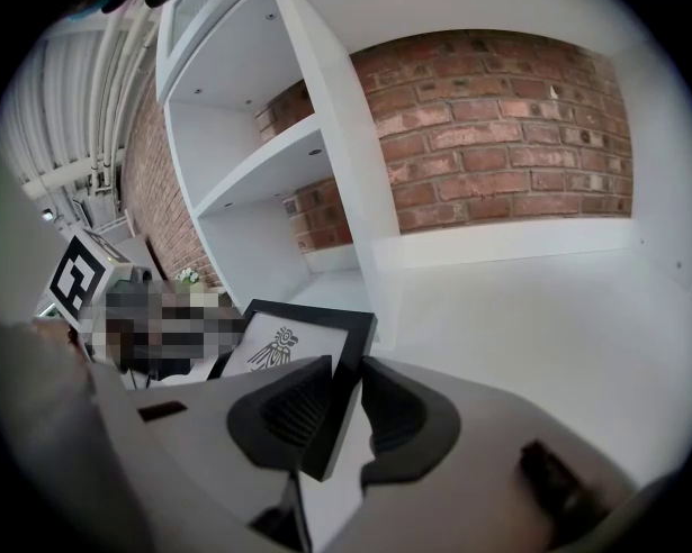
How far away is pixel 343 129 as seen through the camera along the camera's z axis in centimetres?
11.3

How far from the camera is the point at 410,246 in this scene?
1.177 ft

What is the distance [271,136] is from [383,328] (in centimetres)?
59.0

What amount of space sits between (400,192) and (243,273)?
15.62 inches

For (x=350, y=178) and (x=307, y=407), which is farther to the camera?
(x=350, y=178)

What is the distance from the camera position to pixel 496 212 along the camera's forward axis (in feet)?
1.046

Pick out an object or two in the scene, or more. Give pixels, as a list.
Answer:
- brick back wall (490, 121)

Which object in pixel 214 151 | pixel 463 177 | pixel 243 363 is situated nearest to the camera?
pixel 243 363

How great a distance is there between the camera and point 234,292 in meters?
0.283

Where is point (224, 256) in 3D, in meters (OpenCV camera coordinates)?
(-0.219, -0.035, 0.269)

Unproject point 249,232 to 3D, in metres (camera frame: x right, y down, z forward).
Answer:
(-0.200, -0.091, 0.319)

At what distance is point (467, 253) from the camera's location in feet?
1.039

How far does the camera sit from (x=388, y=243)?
0.230 metres

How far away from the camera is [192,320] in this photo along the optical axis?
12.2 centimetres

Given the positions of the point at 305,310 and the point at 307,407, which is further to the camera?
the point at 305,310

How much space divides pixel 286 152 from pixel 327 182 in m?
0.328

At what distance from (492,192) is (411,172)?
0.668 ft

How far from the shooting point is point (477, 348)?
0.159 m
